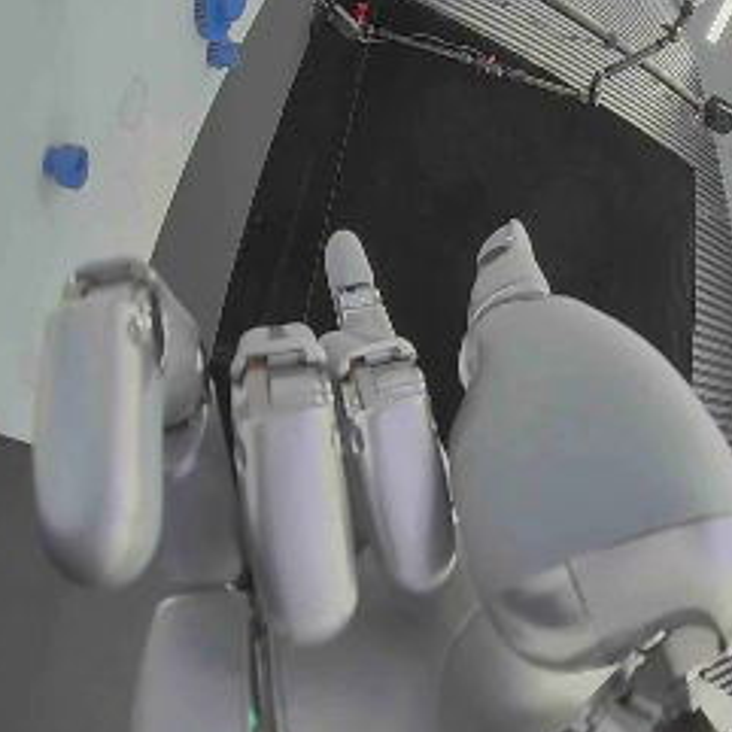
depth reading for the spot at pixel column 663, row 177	1.009 metres
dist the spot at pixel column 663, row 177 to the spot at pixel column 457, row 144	0.741 metres
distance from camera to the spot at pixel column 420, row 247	0.901 metres
